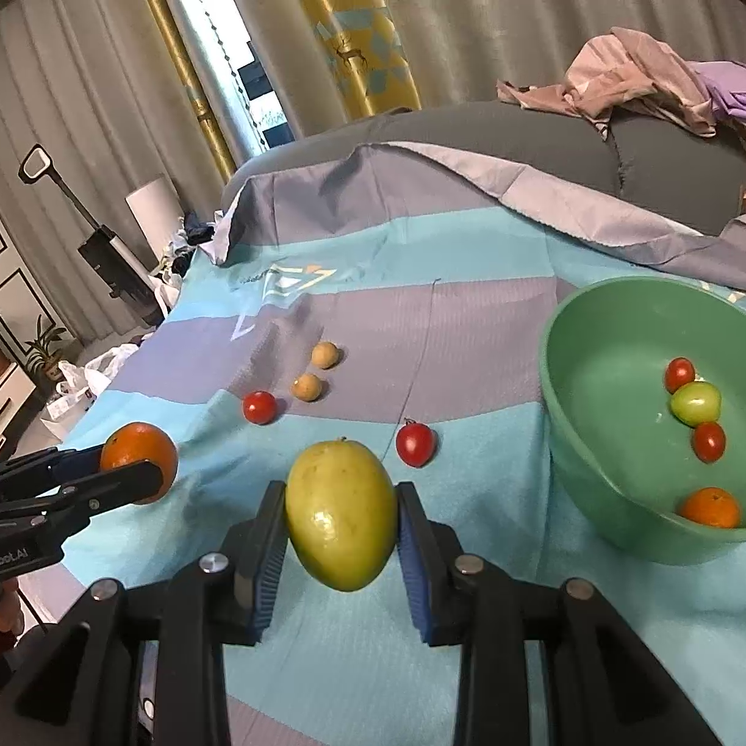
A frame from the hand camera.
The yellow-green oval fruit at x=341, y=499 wider than 0.042 m? -> no
Which way, left or right, should the green bowl at x=625, y=461 be dragged across the image to reach the small orange fruit at x=137, y=441? -> left
In image coordinates, is the green bowl at x=625, y=461 located right or left of the yellow-green oval fruit at x=341, y=499? -> right
Which way, closer to the camera or farther from it, must the yellow-green oval fruit at x=341, y=499 be carried to arrive at the green bowl at x=625, y=461? -> farther
Moving the small orange fruit at x=137, y=441 so it sits at the yellow-green oval fruit at x=341, y=499: farther from the camera, or closer to the camera? -> closer
